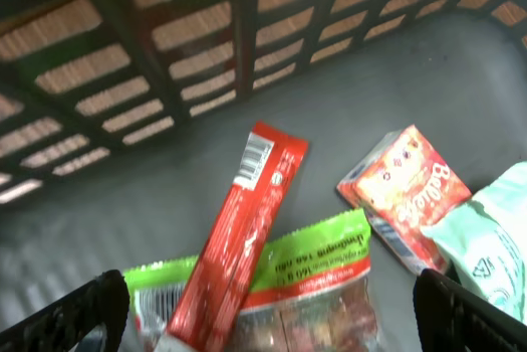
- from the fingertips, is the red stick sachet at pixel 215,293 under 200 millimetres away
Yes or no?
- Yes.
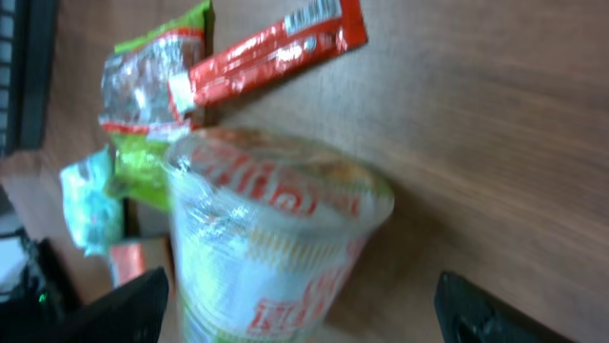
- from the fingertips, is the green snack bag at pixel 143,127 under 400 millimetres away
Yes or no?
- Yes.
